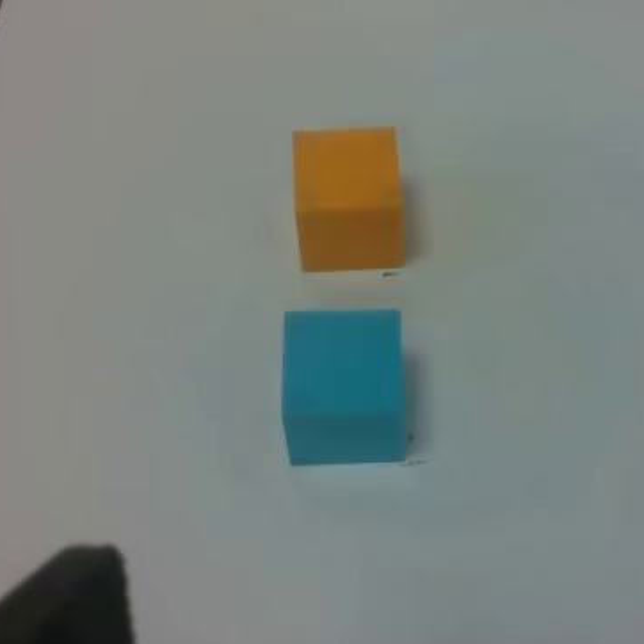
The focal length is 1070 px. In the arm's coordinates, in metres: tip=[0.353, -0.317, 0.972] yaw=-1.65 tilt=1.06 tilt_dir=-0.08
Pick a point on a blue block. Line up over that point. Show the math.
Blue block: at (346, 390)
Going straight down, the gripper lands: below the picture
Error right in the picture ≈ -0.033 m
Error up in the picture ≈ 0.153 m
Picture right, in the arm's axes = (cos(yaw), sin(yaw)) = (cos(-1.65), sin(-1.65)) = (-0.079, -0.997)
Picture up, in the arm's axes = (-sin(yaw), cos(yaw)) = (0.997, -0.079)
Move = error right × picture right + error up × picture up = -0.033 × (-0.079, -0.997) + 0.153 × (0.997, -0.079) = (0.155, 0.021) m
New position = tip + move = (0.353, -0.317) + (0.155, 0.021) = (0.508, -0.296) m
Length of the move = √(0.155² + 0.021²) = 0.156 m
Lined up before moving (within 0.02 m)? 0.156 ≥ 0.02, so no
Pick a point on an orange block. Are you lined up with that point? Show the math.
Orange block: at (349, 182)
Going straight down, the gripper lands: below the picture
Error right in the picture ≈ -0.036 m
Error up in the picture ≈ 0.246 m
Picture right, in the arm's axes = (cos(yaw), sin(yaw)) = (cos(-1.65), sin(-1.65)) = (-0.079, -0.997)
Picture up, in the arm's axes = (-sin(yaw), cos(yaw)) = (0.997, -0.079)
Move = error right × picture right + error up × picture up = -0.036 × (-0.079, -0.997) + 0.246 × (0.997, -0.079) = (0.248, 0.016) m
New position = tip + move = (0.353, -0.317) + (0.248, 0.016) = (0.601, -0.301) m
Length of the move = √(0.248² + 0.016²) = 0.249 m
Lined up (within 0.02 m)? 0.249 ≥ 0.02, so no
